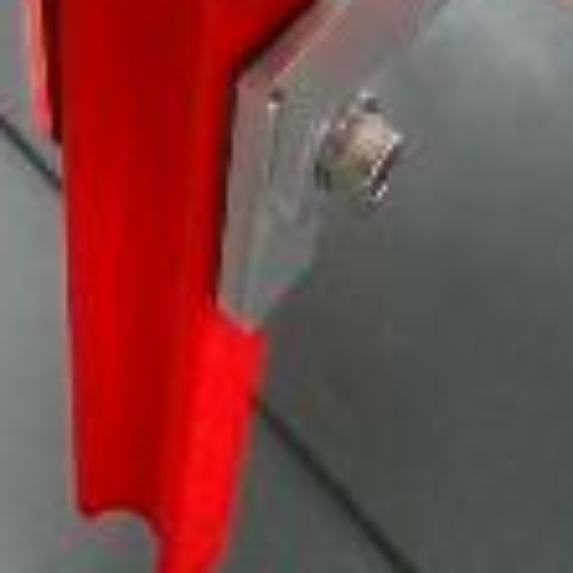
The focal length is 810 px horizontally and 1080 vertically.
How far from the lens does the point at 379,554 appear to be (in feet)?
1.10

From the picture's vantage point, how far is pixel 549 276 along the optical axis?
1.035 feet

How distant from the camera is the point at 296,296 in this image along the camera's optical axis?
34.6 cm

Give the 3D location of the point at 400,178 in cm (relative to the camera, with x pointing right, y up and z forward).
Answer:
(4.3, 3.2, 33.4)

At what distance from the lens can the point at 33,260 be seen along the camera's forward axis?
1.201 feet

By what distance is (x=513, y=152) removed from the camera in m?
0.32

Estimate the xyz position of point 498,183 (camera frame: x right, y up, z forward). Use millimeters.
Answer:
(77, 28, 322)

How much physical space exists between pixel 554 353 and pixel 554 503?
0.134 ft

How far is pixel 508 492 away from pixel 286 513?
0.08 metres

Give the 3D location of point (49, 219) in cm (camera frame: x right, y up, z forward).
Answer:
(-11.5, 2.5, 38.0)

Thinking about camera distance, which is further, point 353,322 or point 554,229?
point 353,322

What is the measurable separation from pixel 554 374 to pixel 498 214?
4.8 cm

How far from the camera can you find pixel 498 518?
0.32 meters

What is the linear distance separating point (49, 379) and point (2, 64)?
0.454ft

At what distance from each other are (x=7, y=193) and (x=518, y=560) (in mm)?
256

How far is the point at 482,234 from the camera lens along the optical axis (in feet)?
1.06

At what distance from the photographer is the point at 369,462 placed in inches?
13.16

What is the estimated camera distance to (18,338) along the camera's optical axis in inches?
13.52

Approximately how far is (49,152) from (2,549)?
0.517 ft
